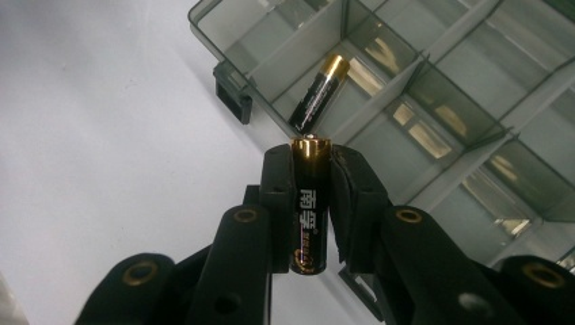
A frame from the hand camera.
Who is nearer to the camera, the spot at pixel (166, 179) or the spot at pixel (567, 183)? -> the spot at pixel (567, 183)
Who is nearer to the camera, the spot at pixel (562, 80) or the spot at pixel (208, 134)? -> the spot at pixel (562, 80)
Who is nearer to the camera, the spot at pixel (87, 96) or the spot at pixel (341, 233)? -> the spot at pixel (341, 233)
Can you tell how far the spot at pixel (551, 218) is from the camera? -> about 138 mm
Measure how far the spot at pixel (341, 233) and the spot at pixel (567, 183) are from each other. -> about 99 mm
